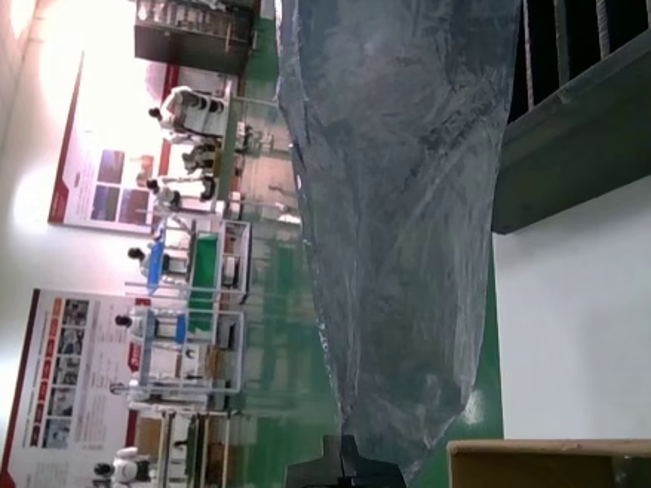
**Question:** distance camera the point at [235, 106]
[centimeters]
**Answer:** 472 centimeters

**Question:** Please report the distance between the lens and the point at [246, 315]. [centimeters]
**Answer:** 599 centimeters

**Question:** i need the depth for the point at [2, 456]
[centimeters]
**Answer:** 582 centimeters

